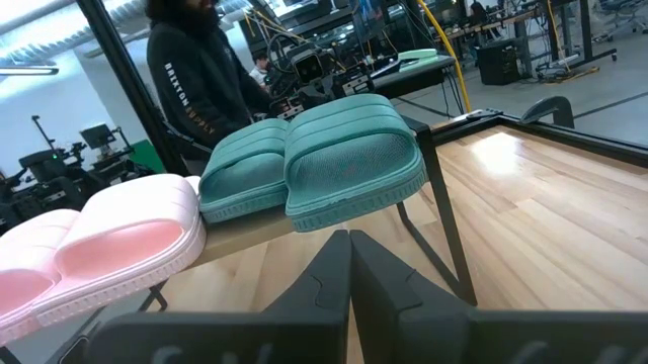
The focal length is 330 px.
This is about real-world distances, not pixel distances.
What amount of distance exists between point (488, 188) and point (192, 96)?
0.61 meters

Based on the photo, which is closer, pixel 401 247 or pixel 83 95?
pixel 401 247

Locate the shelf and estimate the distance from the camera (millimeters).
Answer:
[253, 224], 270 millimeters

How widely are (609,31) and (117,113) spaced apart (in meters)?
7.03

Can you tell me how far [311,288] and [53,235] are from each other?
0.972ft

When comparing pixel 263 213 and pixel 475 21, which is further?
pixel 475 21

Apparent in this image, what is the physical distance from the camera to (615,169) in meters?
0.43

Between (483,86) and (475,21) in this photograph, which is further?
(483,86)

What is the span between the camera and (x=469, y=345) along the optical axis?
40 mm

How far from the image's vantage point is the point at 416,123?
0.850 feet

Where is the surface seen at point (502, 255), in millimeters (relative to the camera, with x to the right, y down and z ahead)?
(197, 76, 353)

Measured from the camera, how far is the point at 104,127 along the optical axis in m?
5.16

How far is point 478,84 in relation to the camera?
517.0cm

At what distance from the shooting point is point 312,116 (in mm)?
285

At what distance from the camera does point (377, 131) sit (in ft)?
0.76

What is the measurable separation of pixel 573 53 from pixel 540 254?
4723 millimetres

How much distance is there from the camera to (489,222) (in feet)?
1.37

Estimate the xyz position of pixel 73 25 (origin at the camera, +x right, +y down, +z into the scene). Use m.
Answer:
(-3.155, -2.049, 4.160)
